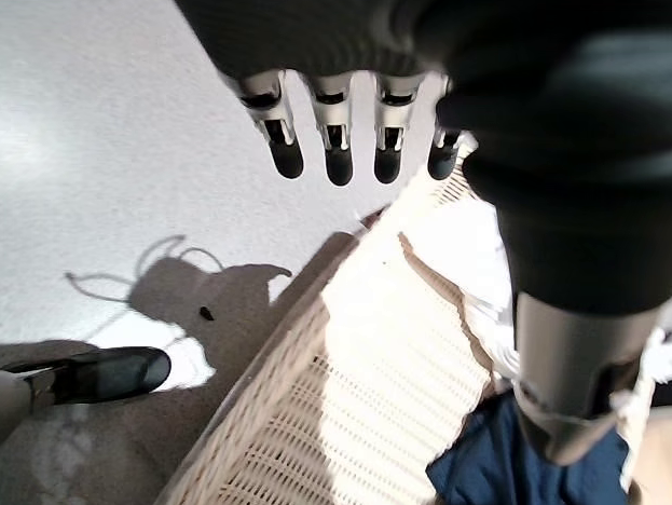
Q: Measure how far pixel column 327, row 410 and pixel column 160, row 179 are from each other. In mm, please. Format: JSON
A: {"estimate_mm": 476}
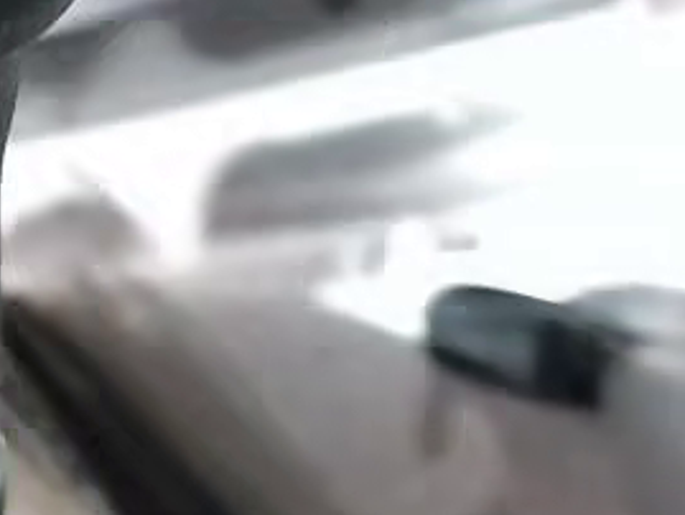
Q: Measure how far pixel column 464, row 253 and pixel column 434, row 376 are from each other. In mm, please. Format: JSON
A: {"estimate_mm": 90}
